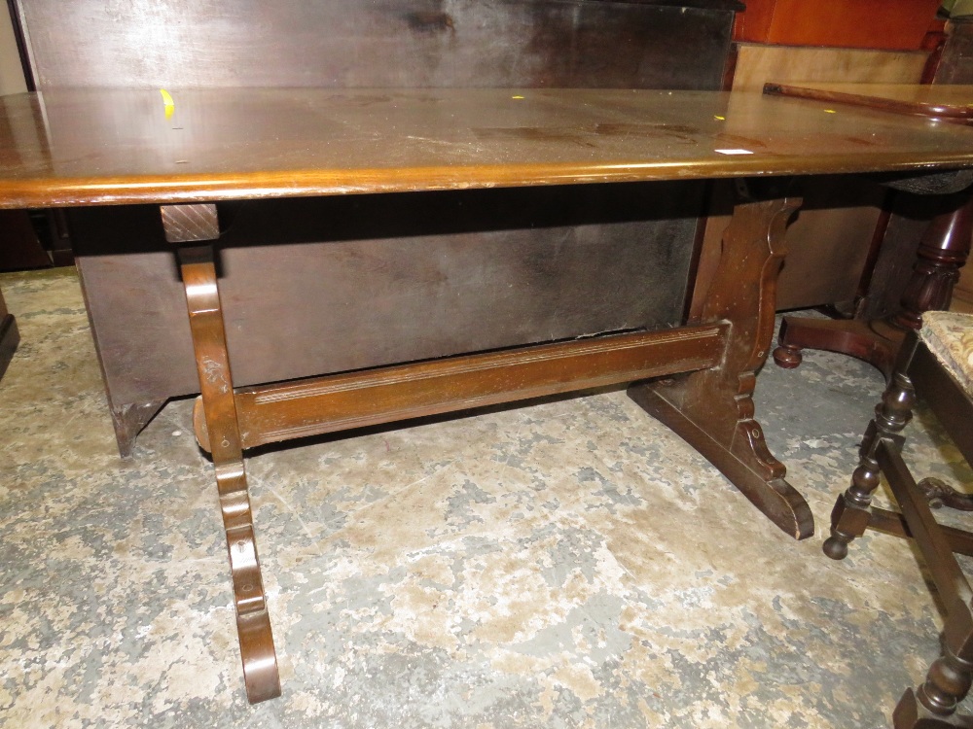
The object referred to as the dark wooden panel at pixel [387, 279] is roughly 1.21 meters long.
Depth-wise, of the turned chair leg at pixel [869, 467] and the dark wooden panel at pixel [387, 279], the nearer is the turned chair leg.
